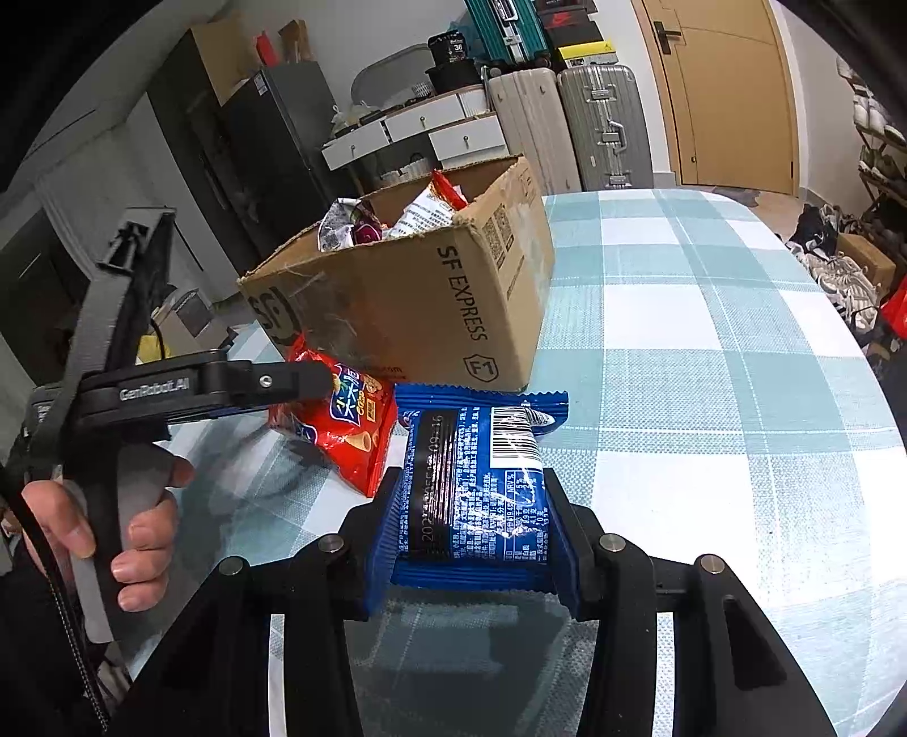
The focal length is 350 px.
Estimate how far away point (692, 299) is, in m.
0.202
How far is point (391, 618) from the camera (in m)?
0.125
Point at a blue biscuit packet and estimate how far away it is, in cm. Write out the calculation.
Location: (474, 502)
Edges: (403, 485), (545, 493)
Apparent span = sqrt((545 - 403)**2 + (493 - 485)**2) = 142 px
Real span ~ 4.2 cm
Distance = focal length * real span / apparent span = 350 * 4.2 / 142 = 10.4 cm
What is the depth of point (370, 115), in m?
1.323
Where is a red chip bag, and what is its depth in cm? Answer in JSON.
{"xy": [351, 426], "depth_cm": 17.2}
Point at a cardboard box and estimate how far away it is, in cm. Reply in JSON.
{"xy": [448, 305], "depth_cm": 15.7}
